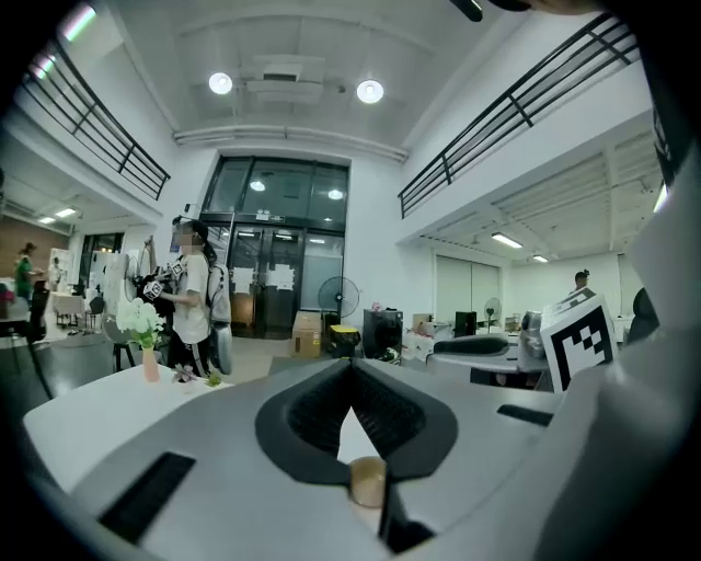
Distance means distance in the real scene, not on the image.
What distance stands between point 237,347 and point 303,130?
547.2cm

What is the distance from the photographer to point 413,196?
12.757 feet

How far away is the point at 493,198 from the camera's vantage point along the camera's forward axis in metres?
1.891

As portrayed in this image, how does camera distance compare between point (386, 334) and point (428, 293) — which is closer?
point (386, 334)

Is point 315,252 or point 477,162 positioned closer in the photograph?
point 477,162

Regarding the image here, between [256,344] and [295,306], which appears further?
[295,306]

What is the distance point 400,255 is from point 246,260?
155.03 inches

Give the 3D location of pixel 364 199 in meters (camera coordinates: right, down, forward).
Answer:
(0.400, -2.103, 4.267)

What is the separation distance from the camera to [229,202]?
3715mm

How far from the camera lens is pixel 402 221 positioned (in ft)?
13.484

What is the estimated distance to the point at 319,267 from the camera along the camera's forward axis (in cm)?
411.5

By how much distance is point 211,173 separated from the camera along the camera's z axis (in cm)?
345.0

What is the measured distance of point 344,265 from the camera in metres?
4.081

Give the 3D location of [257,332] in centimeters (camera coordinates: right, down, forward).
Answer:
(-219.6, 132.8, 360.8)

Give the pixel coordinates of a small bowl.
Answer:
(367,482)

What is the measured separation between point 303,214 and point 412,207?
2.841m

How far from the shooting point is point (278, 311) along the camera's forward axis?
377.2 cm

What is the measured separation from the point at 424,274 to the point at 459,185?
2702 millimetres
